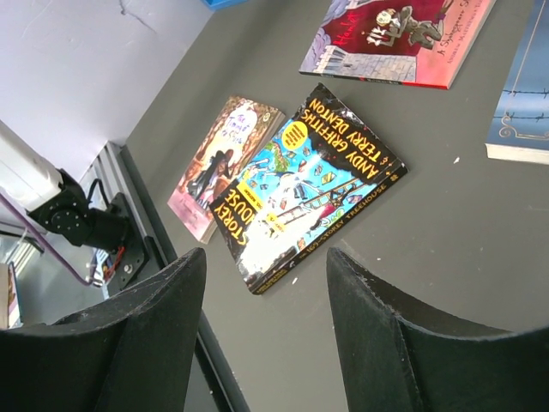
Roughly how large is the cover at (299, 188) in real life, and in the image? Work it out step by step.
Actual size ≈ 19.5 cm
Edge pixels: (232, 254), (365, 126)
Apparent size = √((365 - 232)² + (254 - 126)²) = 185 px
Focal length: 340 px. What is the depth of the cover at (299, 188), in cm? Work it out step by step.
Distance = focal length × actual size / apparent size = 340 × 19.5 / 185 = 35.8 cm
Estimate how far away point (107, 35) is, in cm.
66.3
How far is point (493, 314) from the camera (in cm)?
23.4
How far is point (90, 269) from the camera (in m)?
0.610
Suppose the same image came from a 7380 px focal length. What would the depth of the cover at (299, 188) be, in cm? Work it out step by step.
Distance = focal length × actual size / apparent size = 7380 × 19.5 / 185 = 777.9 cm
